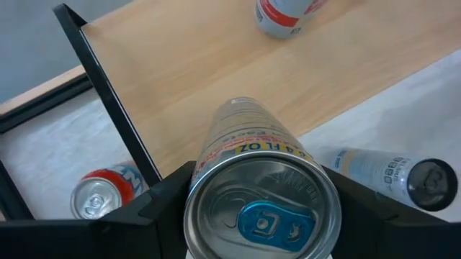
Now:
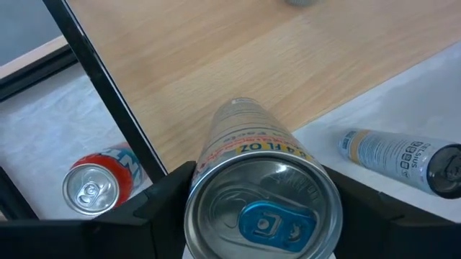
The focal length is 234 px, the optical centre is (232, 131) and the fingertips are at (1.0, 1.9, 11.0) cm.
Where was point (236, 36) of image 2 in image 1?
[228, 64]
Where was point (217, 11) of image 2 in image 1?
[212, 44]
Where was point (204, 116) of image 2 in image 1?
[201, 133]
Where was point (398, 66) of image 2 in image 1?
[375, 88]
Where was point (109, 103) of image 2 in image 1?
[116, 121]
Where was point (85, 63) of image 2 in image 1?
[98, 88]
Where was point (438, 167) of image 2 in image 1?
[417, 180]
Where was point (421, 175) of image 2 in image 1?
[402, 189]
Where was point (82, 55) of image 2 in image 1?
[96, 81]
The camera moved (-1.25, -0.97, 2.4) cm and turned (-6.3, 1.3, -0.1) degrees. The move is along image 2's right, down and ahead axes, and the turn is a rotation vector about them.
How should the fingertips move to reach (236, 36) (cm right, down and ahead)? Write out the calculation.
Match in image 1: (228, 64)
Lens distortion: small
With the camera's turn undone = (228, 64) rotated by (6.3, -1.3, 0.1) degrees = (223, 35)
Disparity in x = 223 - 236 = -13 px
Pixels from centre = 223 - 232 = -9 px
Depth = (focal length · move right - pixels from centre · move ahead) / disparity = (234 · (-1.25) - (-9) · 2.4) / (-13) = (-292.5 - (-21.6)) / (-13) = -270.9 / (-13) = 20.8 cm
Right of the camera = (x - centre x) · depth / focal length = (236 - 232) · 20.8 / 234 = 0.4 cm
Down from the camera = (y - centre y) · depth / focal length = (36 - 131) · 20.8 / 234 = -8.4 cm
From the fingertips = (right, down, depth) - fingertips = (0.4, -8.4, 20.8) - (1.0, 1.9, 11.0) = (-0.6, -10.3, 9.8) cm
Between the fingers? no
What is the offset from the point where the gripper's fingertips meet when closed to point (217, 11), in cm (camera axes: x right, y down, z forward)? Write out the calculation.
Match in image 1: (212, 44)
Lens distortion: small
With the camera's turn undone = (212, 44) rotated by (6.3, -1.3, 0.1) degrees = (206, 13)
Disparity in x = 206 - 217 = -11 px
Pixels from centre = 206 - 232 = -26 px
Depth = (focal length · move right - pixels from centre · move ahead) / disparity = (234 · (-1.25) - (-26) · 2.4) / (-11) = (-292.5 - (-62.4)) / (-11) = -230.1 / (-11) = 20.9 cm
Right of the camera ≈ -1.3 cm
Down from the camera ≈ -10.9 cm
From the fingertips = (right, down, depth) - fingertips = (-1.3, -10.9, 20.9) - (1.0, 1.9, 11.0) = (-2.3, -12.8, 9.9) cm
Between the fingers? no
